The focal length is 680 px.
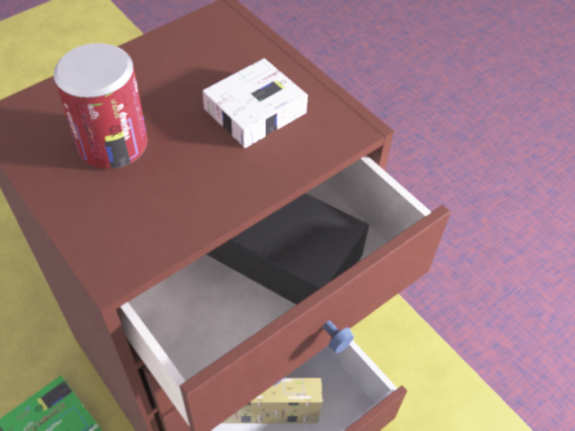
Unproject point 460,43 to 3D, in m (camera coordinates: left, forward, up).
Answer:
(-0.663, 2.638, 0.661)

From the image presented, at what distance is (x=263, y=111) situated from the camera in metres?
0.718

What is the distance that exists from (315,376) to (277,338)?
0.543 metres

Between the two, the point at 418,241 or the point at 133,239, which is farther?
the point at 418,241

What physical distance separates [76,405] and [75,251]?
556 mm

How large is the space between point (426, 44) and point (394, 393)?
1.903 meters

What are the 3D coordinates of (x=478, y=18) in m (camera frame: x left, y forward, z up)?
(-0.758, 2.732, 0.783)

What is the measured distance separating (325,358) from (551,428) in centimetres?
89.6

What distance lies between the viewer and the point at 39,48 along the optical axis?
5.370ft

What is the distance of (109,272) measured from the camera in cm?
62.8

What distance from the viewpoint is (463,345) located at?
188.2cm

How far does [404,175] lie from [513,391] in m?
0.762

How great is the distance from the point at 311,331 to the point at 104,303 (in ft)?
0.663

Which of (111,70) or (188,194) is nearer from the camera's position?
(111,70)

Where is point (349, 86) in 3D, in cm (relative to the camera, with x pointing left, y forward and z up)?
(-22.6, 248.0, 46.8)

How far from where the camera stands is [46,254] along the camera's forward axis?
0.780 metres

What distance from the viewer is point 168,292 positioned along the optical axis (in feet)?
2.517

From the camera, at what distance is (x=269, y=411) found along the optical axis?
1.047 meters

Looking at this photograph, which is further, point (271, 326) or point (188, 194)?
point (188, 194)

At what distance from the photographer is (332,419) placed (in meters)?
1.098

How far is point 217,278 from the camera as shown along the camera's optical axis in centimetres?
78.0
